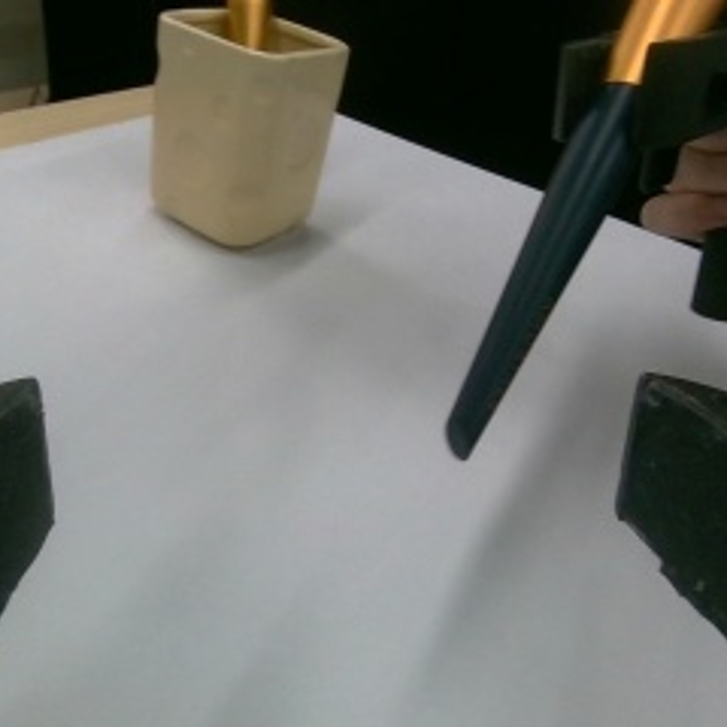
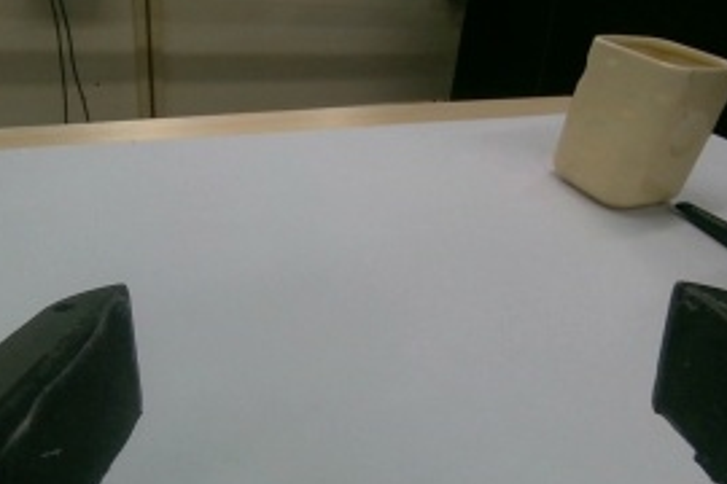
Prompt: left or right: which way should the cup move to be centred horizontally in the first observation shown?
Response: Right

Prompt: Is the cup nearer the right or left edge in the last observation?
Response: Right

